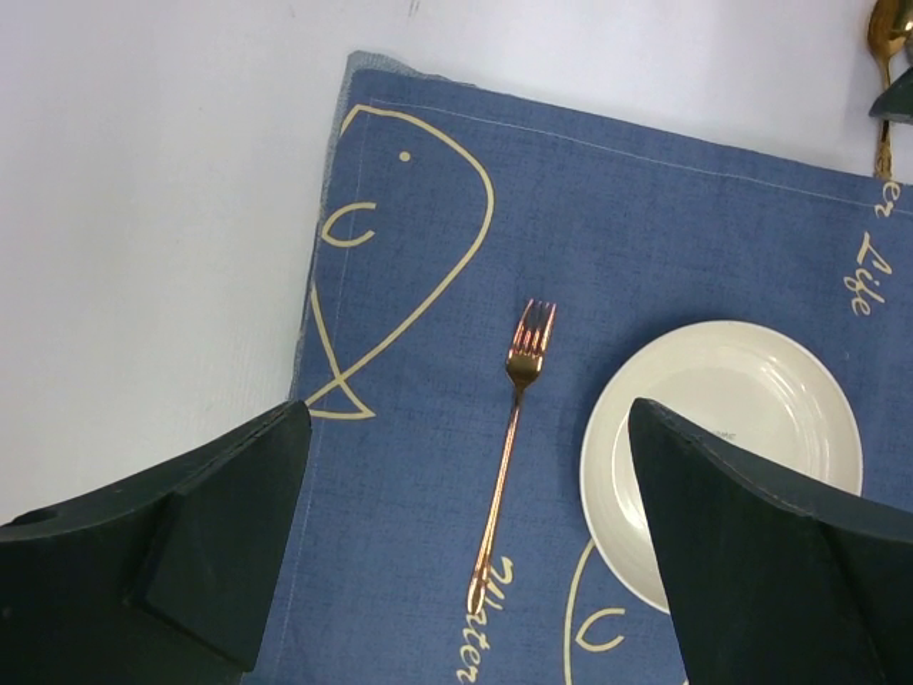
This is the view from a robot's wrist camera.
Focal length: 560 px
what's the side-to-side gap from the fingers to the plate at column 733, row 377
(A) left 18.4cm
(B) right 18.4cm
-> B
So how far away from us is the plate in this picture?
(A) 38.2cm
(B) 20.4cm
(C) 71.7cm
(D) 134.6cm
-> A
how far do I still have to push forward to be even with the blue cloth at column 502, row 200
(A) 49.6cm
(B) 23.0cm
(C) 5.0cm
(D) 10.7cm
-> B
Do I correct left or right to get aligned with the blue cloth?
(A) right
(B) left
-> A
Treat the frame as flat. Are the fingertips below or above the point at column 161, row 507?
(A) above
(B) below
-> A
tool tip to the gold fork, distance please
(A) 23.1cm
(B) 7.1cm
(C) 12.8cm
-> A
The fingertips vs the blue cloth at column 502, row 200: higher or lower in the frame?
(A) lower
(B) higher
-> A
